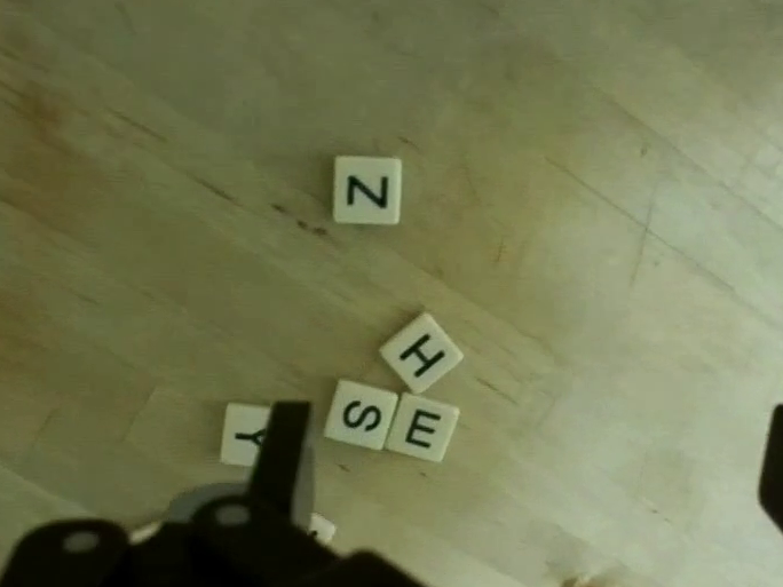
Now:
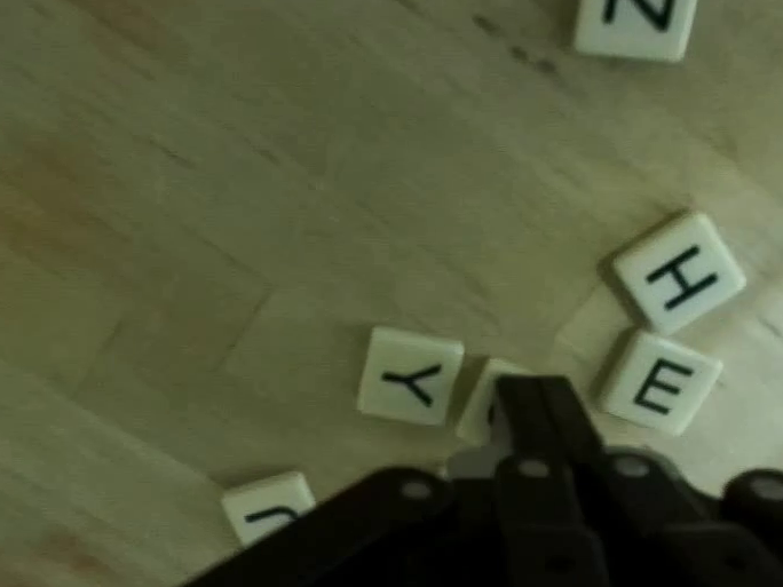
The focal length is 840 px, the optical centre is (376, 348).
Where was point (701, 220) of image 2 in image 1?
[427, 317]
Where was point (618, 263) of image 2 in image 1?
[382, 349]
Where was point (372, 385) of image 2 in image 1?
[229, 442]
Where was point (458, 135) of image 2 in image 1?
[270, 275]
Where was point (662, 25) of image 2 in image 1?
[382, 204]
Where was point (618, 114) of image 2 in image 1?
[368, 257]
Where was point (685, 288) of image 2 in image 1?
[425, 362]
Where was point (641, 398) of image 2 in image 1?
[410, 438]
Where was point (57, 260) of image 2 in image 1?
[6, 373]
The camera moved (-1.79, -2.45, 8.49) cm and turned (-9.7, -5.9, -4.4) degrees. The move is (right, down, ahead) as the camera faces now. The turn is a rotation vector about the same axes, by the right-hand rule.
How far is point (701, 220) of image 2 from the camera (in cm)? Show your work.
In image 1: (427, 317)
Lens distortion: small
Corrected for the turn = (427, 317) rotated by (9.7, 5.9, 4.4) degrees = (525, 179)
Parallax in x = 525 - 701 = -176 px
Pixels from centre = 525 - 376 = 149 px
Depth = (focal length * move right - pixels from centre * move ahead) / parallax = (840 * (-1.79) - 149 * 8.49) / (-176) = (-1503.6 - 1265.01) / (-176) = -2768.61 / (-176) = 15.7 cm
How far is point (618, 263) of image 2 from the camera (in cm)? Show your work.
In image 1: (382, 349)
Lens distortion: small
Corrected for the turn = (382, 349) rotated by (9.7, 5.9, 4.4) degrees = (475, 209)
Parallax in x = 475 - 618 = -143 px
Pixels from centre = 475 - 376 = 99 px
Depth = (focal length * move right - pixels from centre * move ahead) / parallax = (840 * (-1.79) - 99 * 8.49) / (-143) = (-1503.6 - 840.51) / (-143) = -2344.11 / (-143) = 16.4 cm
